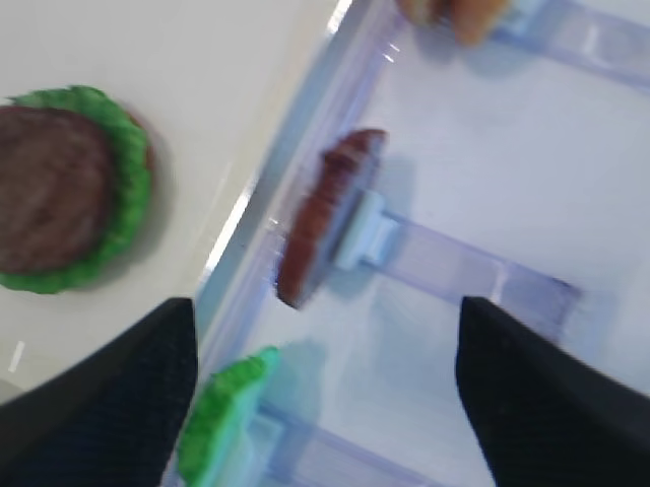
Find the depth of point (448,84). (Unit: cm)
28 cm
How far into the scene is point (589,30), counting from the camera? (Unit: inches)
11 in
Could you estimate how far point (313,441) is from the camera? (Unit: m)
0.27 m
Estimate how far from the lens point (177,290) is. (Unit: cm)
29 cm
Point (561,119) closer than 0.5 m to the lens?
yes
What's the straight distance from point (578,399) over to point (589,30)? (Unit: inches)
10 in
